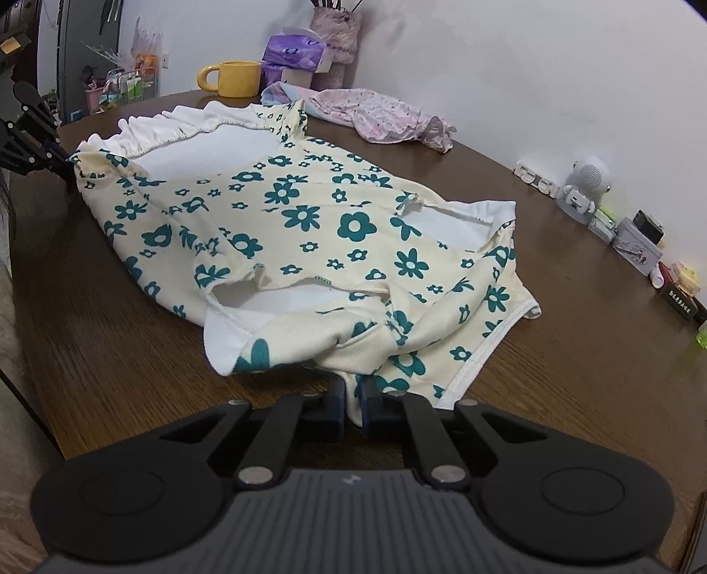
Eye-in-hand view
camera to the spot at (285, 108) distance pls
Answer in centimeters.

Approx. 44.0 cm.

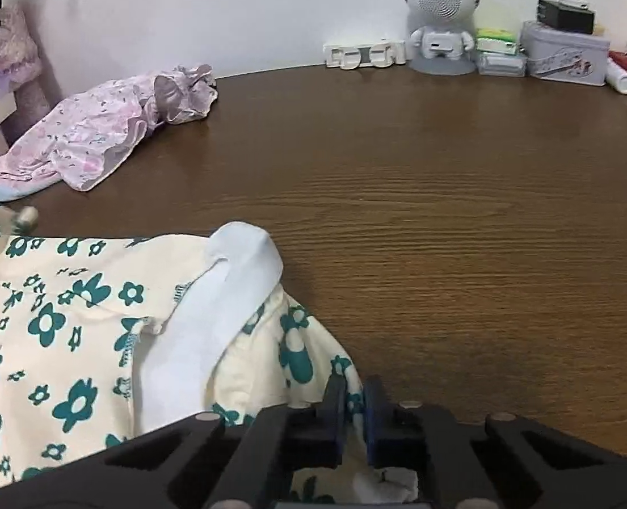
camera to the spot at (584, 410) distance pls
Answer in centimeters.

Approx. 13.8 cm.

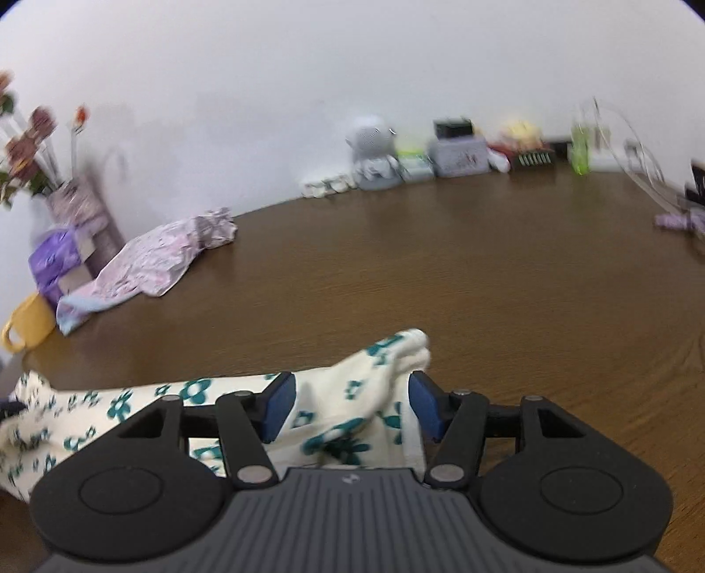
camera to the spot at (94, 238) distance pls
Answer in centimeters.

Approx. 56.2 cm.

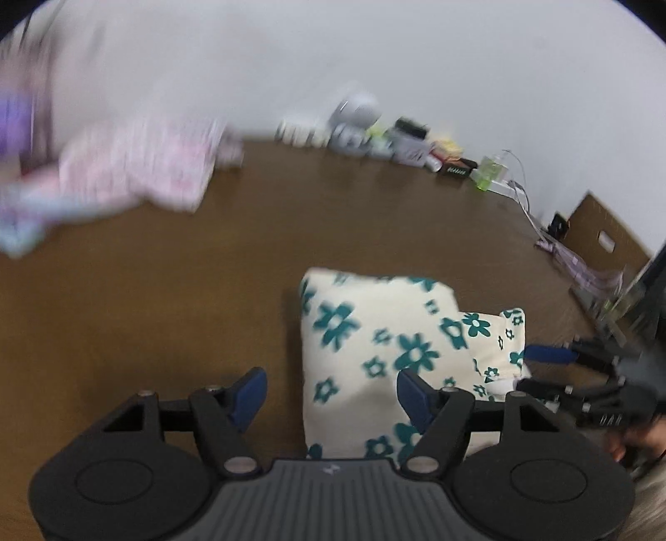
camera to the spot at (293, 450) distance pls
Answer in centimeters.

Approx. 18.2 cm.

